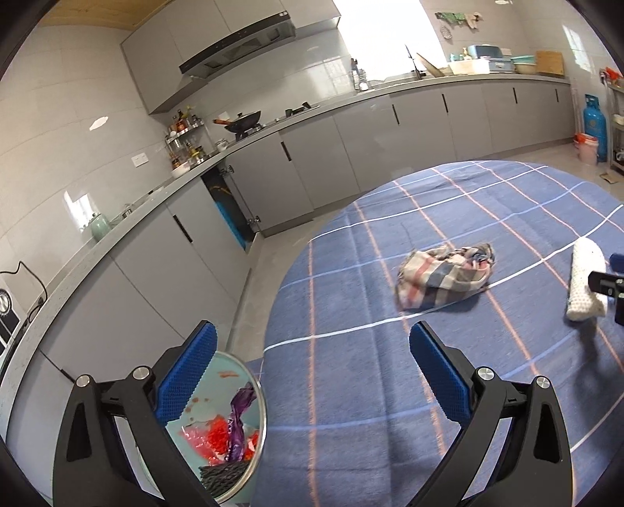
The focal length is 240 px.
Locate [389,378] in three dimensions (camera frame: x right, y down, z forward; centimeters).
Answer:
(6.1, 9.7, 16.7)

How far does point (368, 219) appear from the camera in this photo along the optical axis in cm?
36.9

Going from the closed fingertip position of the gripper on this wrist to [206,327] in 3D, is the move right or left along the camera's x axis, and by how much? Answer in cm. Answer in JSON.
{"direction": "left", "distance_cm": 4.7}

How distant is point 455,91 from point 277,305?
1970 mm

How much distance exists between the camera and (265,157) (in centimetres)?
159.2

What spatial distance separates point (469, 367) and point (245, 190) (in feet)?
6.012

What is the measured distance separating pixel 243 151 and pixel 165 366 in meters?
1.739

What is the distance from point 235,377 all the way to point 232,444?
0.104 metres

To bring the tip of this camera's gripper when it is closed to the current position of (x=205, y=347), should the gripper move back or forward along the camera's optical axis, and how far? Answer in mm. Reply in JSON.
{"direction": "back", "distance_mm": 38}

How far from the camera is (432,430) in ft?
0.386

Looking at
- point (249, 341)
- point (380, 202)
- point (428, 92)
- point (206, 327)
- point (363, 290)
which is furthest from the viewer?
point (428, 92)

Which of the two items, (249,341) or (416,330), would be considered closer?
(416,330)

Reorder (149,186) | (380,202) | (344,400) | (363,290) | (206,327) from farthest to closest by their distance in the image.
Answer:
(149,186), (380,202), (363,290), (344,400), (206,327)

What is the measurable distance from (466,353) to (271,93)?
2.280 metres

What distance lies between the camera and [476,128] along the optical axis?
1.409 metres

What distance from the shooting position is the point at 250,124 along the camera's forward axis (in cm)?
163.4

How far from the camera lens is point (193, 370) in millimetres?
79

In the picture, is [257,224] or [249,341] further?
[257,224]

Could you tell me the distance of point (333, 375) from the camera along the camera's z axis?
18.6 cm

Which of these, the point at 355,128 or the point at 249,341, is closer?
the point at 249,341

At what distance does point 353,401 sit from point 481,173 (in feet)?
1.434

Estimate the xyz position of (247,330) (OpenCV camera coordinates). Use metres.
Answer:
(-0.332, 0.379, 1.168)

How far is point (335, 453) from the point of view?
126mm

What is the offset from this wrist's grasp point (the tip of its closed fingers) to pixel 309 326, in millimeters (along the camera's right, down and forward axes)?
(-3, 38, 112)

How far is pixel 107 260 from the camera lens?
0.543m

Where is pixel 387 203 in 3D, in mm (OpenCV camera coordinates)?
(126, -90, 389)

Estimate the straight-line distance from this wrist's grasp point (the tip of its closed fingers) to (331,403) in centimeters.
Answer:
8.8
